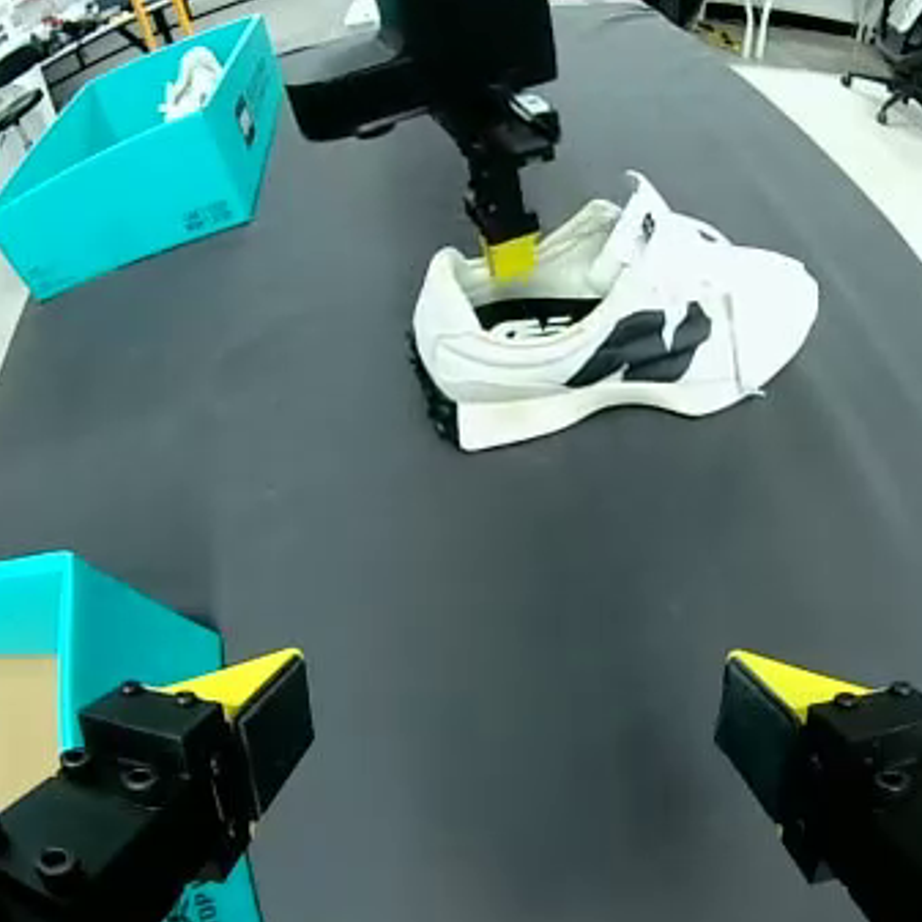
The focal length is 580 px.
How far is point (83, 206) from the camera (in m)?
0.423
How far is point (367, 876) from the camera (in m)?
0.237
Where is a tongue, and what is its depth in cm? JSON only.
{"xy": [647, 212], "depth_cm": 30.6}
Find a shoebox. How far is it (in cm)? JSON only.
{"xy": [119, 184], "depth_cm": 42.1}
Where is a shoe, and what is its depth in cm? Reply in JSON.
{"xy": [641, 307], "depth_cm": 32.1}
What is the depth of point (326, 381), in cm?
40.3
